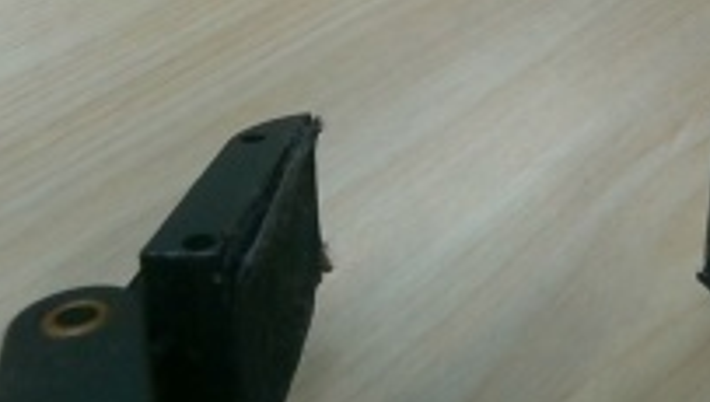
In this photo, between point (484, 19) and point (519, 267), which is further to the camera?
point (484, 19)

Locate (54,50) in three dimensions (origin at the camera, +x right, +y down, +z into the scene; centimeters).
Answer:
(-5.4, -2.8, 14.4)

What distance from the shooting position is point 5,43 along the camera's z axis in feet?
0.48

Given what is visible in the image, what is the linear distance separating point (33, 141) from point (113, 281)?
0.100 feet

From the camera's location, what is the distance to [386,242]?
0.13m

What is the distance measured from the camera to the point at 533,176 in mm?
133

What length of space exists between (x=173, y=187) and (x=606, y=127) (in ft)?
0.26

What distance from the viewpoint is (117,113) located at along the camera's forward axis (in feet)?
0.45

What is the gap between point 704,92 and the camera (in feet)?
0.47

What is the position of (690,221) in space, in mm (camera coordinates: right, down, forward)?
(59, 4, 129)

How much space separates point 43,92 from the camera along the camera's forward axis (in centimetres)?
14.0

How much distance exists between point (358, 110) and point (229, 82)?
24 millimetres

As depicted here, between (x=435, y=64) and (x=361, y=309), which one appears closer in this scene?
(x=361, y=309)

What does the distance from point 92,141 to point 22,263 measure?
0.076 feet

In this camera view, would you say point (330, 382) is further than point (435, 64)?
No

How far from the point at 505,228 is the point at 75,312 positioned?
7.5 cm

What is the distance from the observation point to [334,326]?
12.0 centimetres

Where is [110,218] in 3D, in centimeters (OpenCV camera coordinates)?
(-3.8, 0.2, 12.8)

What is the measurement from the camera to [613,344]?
0.387 ft

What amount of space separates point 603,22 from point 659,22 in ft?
0.04

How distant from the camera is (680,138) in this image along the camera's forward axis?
137 millimetres
